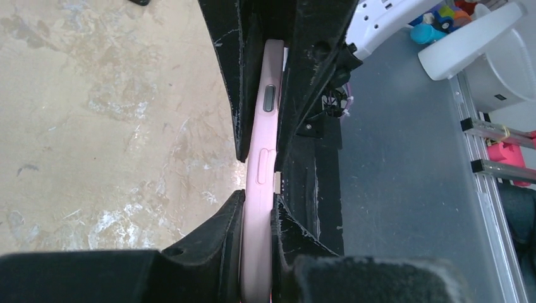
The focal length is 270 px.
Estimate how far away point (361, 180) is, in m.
0.513
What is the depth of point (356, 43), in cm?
38.1
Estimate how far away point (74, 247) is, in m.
0.316
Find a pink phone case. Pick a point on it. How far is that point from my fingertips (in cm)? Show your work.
Where the fingertips would meet: at (257, 198), depth ~ 14.8 cm
Pink phone case: at (255, 257), depth ~ 10.4 cm
Ahead = object depth - fingertip depth = 10.4 - 14.8 = -4.4 cm
Right of the fingertips ~ 0.2 cm
Down from the fingertips ~ 1.5 cm
Total distance = sqrt(ahead**2 + right**2 + down**2) = sqrt((-4.4)**2 + 0.2**2 + 1.5**2) = 4.7 cm
